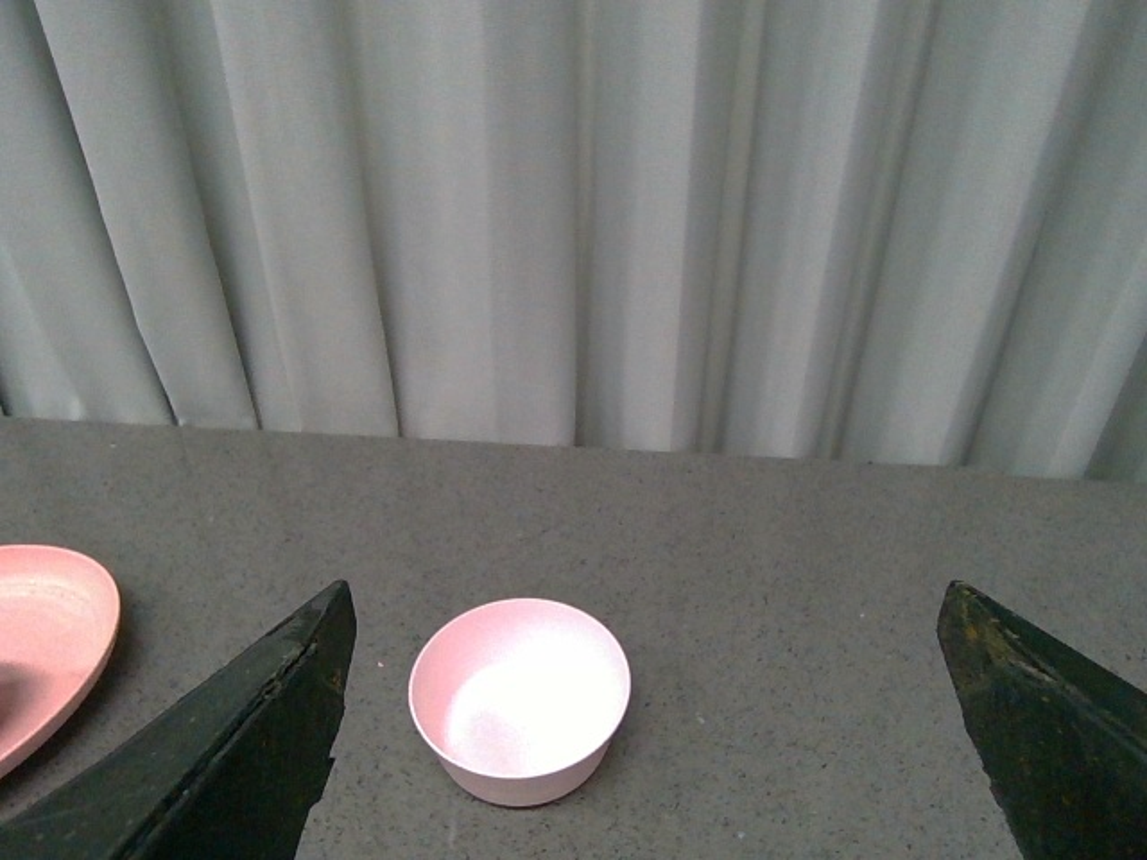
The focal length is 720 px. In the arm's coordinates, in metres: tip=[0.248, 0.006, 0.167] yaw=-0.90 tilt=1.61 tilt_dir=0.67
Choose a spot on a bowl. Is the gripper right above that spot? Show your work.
Bowl: pixel (518, 699)
Spot straight below the gripper: below the picture
Offset right in the picture ≈ -0.048 m
Offset up in the picture ≈ 0.232 m
Picture right, in the arm's axes = (cos(yaw), sin(yaw)) = (cos(-0.90), sin(-0.90)) = (0.622, -0.783)
Picture up, in the arm's axes = (-sin(yaw), cos(yaw)) = (0.783, 0.622)
Move = offset right * picture right + offset up * picture up = -0.048 * (0.622, -0.783) + 0.232 * (0.783, 0.622) = (0.152, 0.182) m
Target = tip + move = (0.248, 0.006) + (0.152, 0.182) = (0.400, 0.188) m
Length of the move = sqrt(0.152^2 + 0.182^2) = 0.237 m
Lined up (within 0.02 m)? 0.237 >= 0.02, so no
